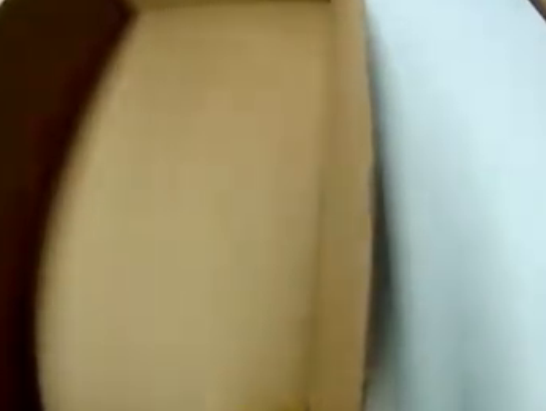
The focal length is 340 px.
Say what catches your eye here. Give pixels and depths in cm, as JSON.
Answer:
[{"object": "white table", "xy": [501, 234], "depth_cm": 13.3}, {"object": "shoe box", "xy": [171, 203], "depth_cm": 14.4}]

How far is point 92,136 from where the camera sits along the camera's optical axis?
163 millimetres

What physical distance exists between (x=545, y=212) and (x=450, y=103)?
3.16 inches

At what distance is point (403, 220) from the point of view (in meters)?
0.14

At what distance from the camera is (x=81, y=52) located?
173 millimetres

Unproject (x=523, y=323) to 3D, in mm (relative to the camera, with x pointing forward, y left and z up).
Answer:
(117, -119, -50)

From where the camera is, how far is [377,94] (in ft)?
0.54

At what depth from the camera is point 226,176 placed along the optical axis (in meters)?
0.15

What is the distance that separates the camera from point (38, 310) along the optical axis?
5.17 inches

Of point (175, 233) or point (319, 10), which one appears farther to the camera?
point (319, 10)

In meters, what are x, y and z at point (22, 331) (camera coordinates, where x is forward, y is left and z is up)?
(0.128, 0.134, -0.056)

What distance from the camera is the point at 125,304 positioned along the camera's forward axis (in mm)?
130

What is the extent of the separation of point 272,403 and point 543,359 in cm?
13.5

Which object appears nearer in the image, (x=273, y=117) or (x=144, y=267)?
(x=144, y=267)

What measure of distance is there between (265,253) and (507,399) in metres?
0.13

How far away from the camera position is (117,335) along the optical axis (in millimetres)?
126

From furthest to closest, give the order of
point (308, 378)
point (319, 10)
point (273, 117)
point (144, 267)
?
point (319, 10) → point (273, 117) → point (144, 267) → point (308, 378)
